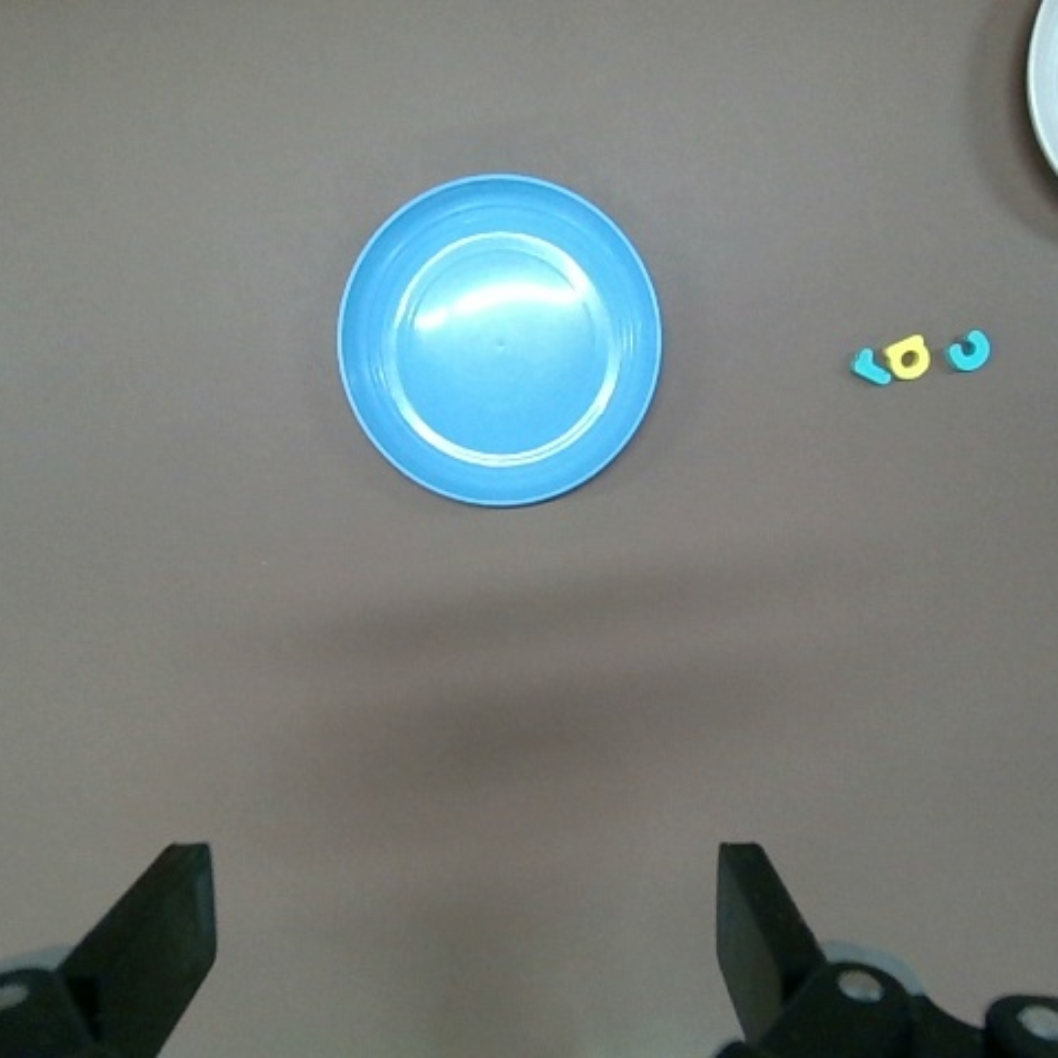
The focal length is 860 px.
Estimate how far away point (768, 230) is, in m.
0.53
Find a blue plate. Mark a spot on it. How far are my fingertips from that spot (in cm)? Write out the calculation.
Where the fingertips would meet: pixel (469, 861), depth ≈ 16.4 cm
Blue plate: pixel (499, 309), depth ≈ 53.6 cm
Forward = object depth − fingertip depth = 53.6 − 16.4 = 37.2 cm
Right of the fingertips ≈ -0.4 cm
Down from the fingertips ≈ -20.6 cm
Straight-line distance = √(forward² + right² + down²) = √(37.2² + (-0.4)² + (-20.6)²) = 42.5 cm
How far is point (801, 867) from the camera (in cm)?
60.1
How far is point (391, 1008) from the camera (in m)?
0.62
